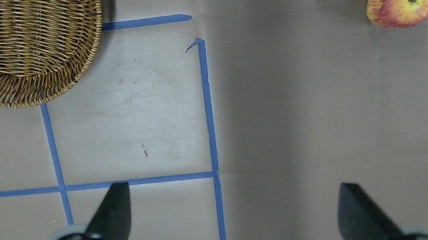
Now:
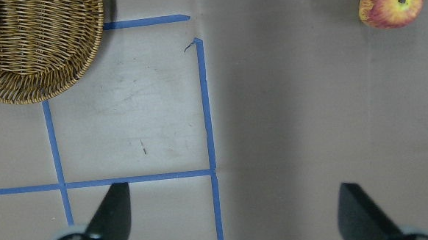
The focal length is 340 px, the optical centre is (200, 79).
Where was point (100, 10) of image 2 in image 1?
[98, 11]
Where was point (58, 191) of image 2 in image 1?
[58, 193]
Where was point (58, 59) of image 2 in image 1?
[56, 61]
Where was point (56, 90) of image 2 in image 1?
[54, 93]
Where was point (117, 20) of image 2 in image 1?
[116, 20]
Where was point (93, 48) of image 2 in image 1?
[91, 50]
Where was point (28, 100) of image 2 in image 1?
[25, 103]
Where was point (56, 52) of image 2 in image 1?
[54, 53]
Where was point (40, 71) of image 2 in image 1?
[38, 73]
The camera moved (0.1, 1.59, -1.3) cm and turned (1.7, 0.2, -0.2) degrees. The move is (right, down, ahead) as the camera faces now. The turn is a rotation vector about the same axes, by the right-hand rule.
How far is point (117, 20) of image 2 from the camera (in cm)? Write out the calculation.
Same point in image 1: (116, 20)
Lens distortion: small
With the camera's turn undone = (116, 20) rotated by (-1.7, -0.2, 0.2) degrees = (115, 30)
Shift in y = 30 - 20 = 10 px
Pixels from centre = 30 - 79 = -49 px
Depth = (focal length * move down - pixels from centre * move ahead) / shift = (340 * 1.59 - (-49) * (-1.3)) / 10 = (540.6 - 63.7) / 10 = 476.9 / 10 = 47.7 cm
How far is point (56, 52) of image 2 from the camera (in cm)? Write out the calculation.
Same point in image 1: (54, 53)
Lens distortion: small
With the camera's turn undone = (54, 53) rotated by (-1.7, -0.2, 0.2) degrees = (53, 63)
Shift in y = 63 - 52 = 11 px
Pixels from centre = 63 - 79 = -16 px
Depth = (focal length * move down - pixels from centre * move ahead) / shift = (340 * 1.59 - (-16) * (-1.3)) / 11 = (540.6 - 20.8) / 11 = 519.8 / 11 = 47.3 cm
